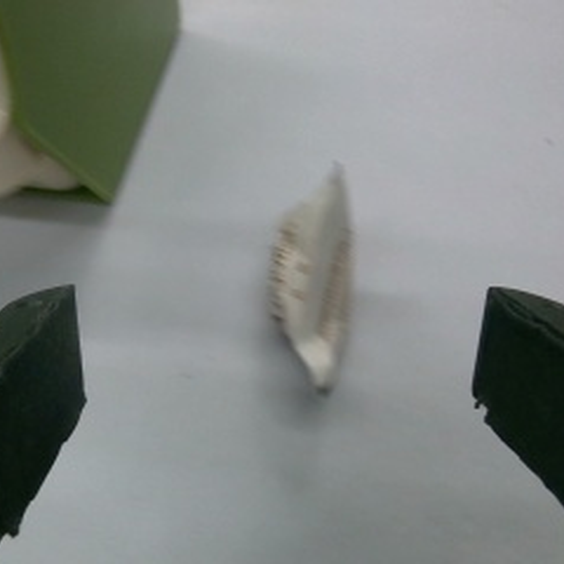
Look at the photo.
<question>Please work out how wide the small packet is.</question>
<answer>approx. 2.5 cm</answer>
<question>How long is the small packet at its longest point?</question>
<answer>approx. 5.4 cm</answer>
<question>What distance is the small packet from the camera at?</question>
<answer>approx. 14.5 cm</answer>
